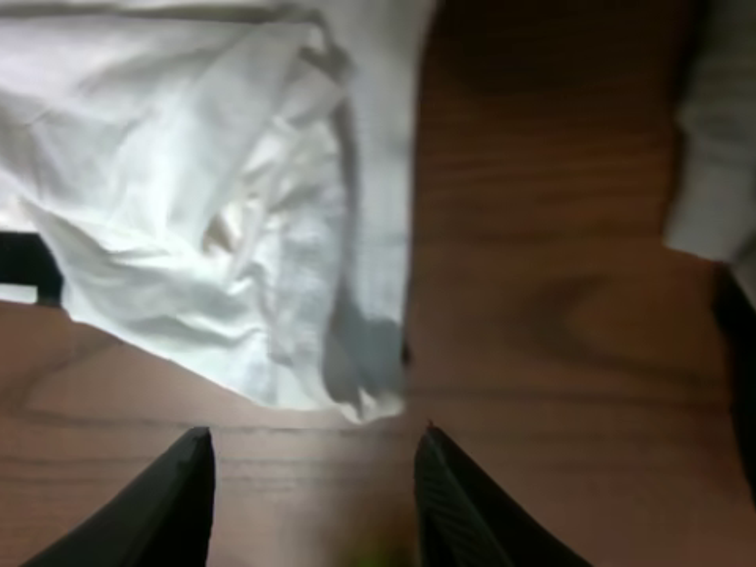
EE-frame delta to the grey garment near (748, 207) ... Right 0.143 metres, up 0.024 metres and forward 0.092 metres.
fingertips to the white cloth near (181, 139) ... Left 0.044 metres, up 0.044 metres and forward 0.101 metres.
